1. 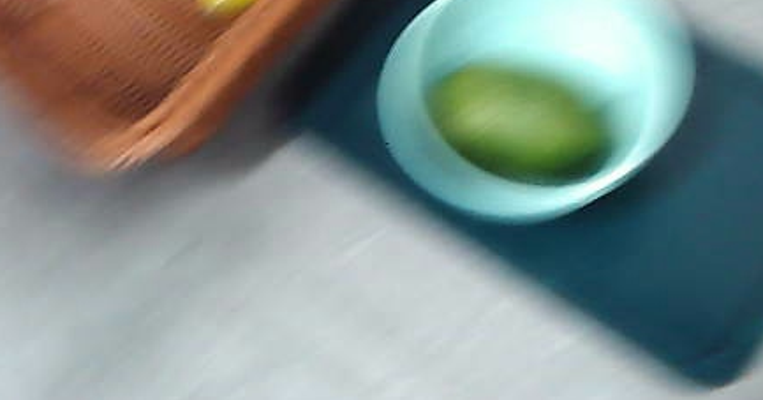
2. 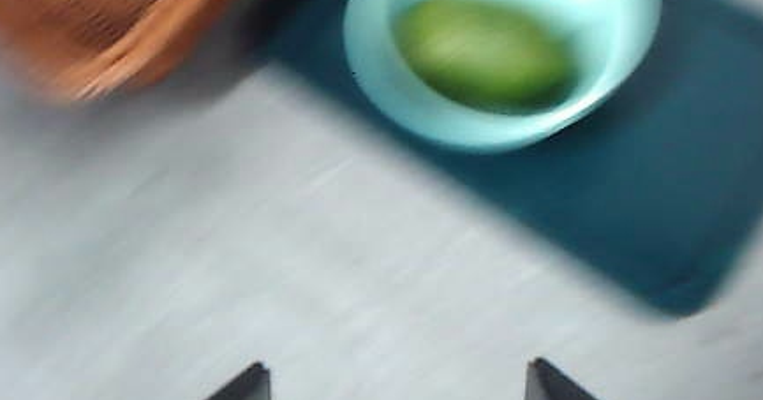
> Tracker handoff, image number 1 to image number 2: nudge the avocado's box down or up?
up
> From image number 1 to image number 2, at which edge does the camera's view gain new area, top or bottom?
bottom
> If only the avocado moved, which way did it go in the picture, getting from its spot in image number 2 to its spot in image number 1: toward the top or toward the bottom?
toward the bottom
